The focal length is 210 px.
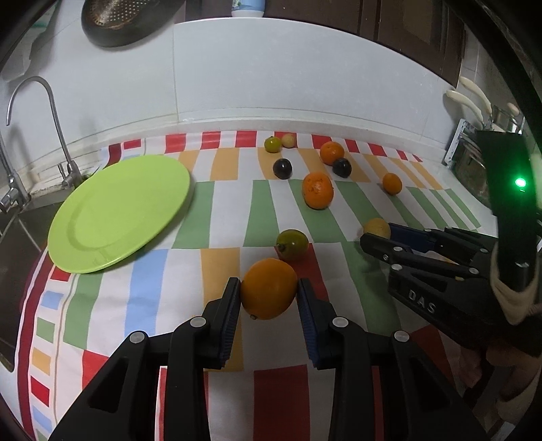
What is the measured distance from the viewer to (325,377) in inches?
4.64

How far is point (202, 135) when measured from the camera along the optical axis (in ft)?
1.137

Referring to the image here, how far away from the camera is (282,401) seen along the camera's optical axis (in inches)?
4.14

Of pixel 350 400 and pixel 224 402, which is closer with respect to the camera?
pixel 350 400

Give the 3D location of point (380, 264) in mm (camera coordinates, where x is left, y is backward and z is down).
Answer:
(-115, -190, 34)

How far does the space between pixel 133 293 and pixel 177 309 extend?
0.155 feet

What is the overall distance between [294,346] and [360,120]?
0.447m

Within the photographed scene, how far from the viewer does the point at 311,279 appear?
6.91 inches

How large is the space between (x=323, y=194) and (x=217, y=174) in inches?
6.01

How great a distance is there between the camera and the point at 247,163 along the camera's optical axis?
30.9cm

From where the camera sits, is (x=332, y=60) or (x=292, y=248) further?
(x=332, y=60)

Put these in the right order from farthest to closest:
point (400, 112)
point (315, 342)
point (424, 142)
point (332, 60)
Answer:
point (424, 142) → point (400, 112) → point (332, 60) → point (315, 342)

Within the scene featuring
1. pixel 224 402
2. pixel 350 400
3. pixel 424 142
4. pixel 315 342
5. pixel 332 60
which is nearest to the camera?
pixel 350 400

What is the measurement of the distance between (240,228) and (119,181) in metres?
0.220

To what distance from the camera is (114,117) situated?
0.953ft

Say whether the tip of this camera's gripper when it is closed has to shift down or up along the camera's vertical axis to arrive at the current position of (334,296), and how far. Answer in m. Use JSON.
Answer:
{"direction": "down", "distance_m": 0.021}

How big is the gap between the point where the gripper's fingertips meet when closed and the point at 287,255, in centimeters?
5.2

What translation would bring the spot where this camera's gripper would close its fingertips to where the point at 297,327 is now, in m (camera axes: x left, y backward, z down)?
(-0.022, -0.015, 0.039)

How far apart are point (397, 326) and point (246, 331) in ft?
0.426

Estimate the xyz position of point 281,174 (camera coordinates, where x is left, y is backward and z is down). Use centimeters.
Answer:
(-1.8, -27.6, -7.6)

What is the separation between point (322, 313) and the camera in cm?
8.6

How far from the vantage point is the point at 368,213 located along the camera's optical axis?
0.805 feet

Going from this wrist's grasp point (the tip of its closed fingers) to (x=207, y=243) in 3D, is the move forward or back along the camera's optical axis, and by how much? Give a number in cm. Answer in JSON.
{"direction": "forward", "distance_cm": 6.6}

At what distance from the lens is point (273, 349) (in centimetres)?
13.2

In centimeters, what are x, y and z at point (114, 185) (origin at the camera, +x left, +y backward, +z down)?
(23.7, -25.1, -6.9)

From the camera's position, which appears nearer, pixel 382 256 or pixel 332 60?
pixel 382 256

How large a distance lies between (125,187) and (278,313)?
0.278m
